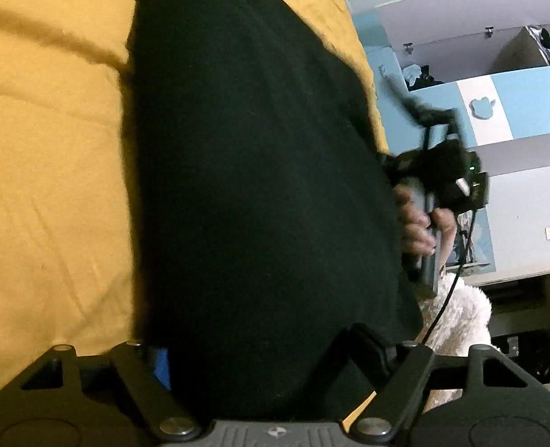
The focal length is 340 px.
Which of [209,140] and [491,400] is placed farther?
[209,140]

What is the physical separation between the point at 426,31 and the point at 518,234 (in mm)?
1306

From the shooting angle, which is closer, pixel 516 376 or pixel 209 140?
pixel 516 376

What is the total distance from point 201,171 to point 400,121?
5.657 feet

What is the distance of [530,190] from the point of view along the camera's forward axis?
1.634m

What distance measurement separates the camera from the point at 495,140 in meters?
1.347

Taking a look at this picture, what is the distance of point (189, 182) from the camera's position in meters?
0.116

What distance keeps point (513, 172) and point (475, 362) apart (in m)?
2.187

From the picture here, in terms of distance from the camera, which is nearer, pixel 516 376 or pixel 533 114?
pixel 516 376

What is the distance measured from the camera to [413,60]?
178.6cm

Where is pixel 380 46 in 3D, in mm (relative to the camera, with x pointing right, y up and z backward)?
(622, 1064, -1750)

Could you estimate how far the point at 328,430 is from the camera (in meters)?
0.058

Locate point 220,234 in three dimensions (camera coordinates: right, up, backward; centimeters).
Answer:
(-1.9, -0.4, -11.8)

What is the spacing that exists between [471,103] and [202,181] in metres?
1.743

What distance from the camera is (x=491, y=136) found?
1360 millimetres

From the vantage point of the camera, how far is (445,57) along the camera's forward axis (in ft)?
5.646

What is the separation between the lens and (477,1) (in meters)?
1.232
